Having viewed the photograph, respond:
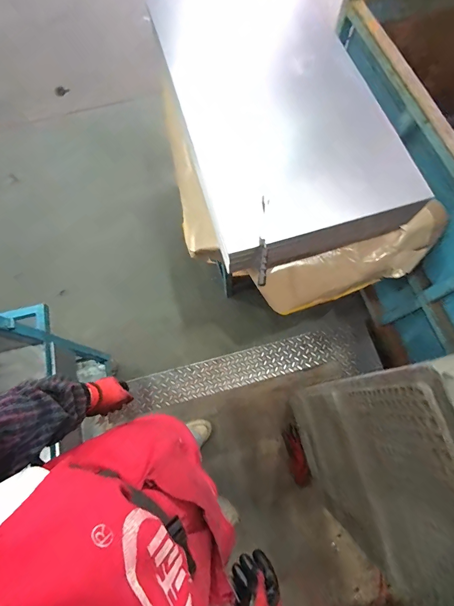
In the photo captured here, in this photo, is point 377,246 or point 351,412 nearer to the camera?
point 351,412

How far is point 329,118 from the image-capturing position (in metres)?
1.026

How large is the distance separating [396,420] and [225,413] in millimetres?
923

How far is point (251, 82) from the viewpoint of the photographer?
1139mm

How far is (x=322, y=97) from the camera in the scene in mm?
1028

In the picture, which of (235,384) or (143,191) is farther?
(143,191)

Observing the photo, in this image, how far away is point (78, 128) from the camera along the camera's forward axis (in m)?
2.295

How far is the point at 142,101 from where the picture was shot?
2400mm

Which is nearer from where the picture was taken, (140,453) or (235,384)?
(140,453)

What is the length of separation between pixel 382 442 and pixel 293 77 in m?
1.150

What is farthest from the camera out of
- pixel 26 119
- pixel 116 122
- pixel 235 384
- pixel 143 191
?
pixel 116 122

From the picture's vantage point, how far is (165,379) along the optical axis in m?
1.408

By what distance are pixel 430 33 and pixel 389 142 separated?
38.46 inches

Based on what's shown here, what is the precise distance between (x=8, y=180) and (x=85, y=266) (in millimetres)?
877

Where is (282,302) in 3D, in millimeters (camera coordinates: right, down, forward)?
(196, -2, 1117)

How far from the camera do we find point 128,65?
88.17 inches

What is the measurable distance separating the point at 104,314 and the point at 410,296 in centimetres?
165.4

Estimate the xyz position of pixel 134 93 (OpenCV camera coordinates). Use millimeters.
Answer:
(-706, -1601, 2350)

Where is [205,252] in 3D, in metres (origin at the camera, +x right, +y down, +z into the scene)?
(-0.080, -0.182, 1.133)

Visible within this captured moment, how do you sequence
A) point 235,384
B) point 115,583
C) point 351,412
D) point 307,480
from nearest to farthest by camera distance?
point 115,583, point 351,412, point 307,480, point 235,384

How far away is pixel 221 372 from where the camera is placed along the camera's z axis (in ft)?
4.679

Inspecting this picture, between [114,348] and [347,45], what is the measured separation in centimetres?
181.6

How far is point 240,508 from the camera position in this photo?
1.145 m
